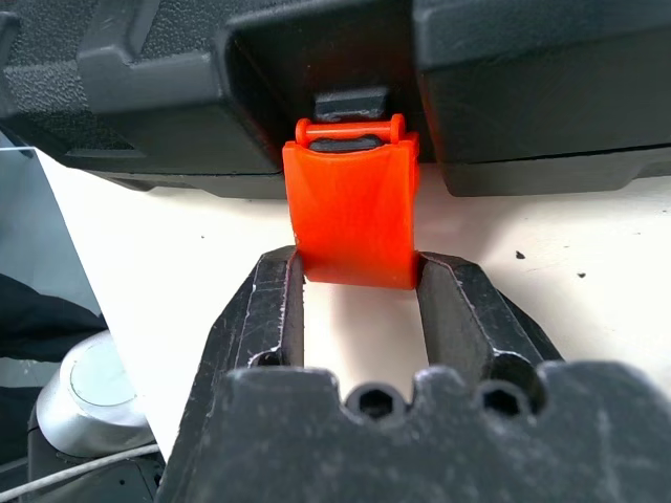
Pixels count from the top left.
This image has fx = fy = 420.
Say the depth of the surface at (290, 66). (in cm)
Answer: It's 8.2 cm away.
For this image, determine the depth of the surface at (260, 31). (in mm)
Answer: Depth: 76 mm.
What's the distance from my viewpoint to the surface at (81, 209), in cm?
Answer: 17.3 cm or so.
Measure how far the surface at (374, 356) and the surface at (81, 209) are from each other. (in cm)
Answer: Approximately 14.0 cm.
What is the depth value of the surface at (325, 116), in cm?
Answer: 8.8 cm.
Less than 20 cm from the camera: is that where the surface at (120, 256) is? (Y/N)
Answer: Y
